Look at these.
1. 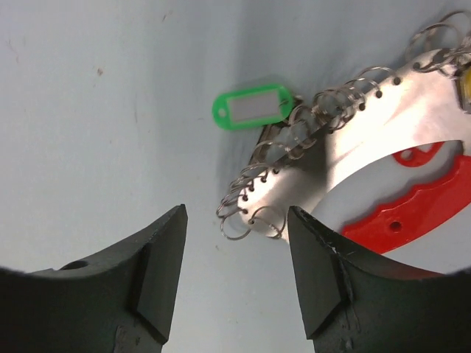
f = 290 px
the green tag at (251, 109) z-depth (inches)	6.9
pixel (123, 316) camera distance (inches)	2.7
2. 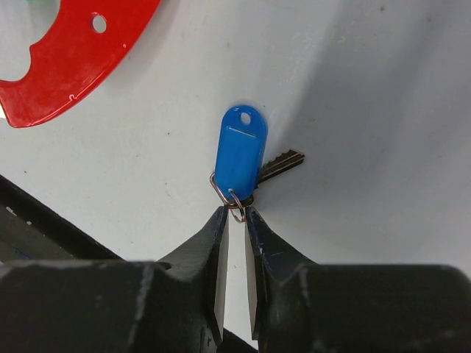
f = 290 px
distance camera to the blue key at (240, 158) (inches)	5.4
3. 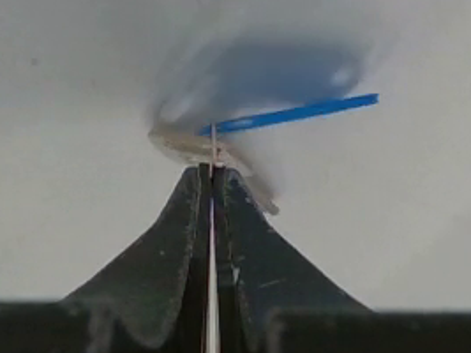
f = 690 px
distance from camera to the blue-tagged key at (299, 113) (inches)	7.2
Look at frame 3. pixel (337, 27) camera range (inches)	6.6
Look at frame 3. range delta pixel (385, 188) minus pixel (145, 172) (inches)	1.4
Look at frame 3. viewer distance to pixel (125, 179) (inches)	7.2
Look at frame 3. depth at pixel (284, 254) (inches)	3.8
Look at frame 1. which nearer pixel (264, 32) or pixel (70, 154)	pixel (264, 32)
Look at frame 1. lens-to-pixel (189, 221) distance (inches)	8.4
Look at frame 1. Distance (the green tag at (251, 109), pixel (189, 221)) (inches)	3.7
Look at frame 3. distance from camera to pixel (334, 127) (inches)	7.6
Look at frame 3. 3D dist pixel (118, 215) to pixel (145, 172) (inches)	0.7
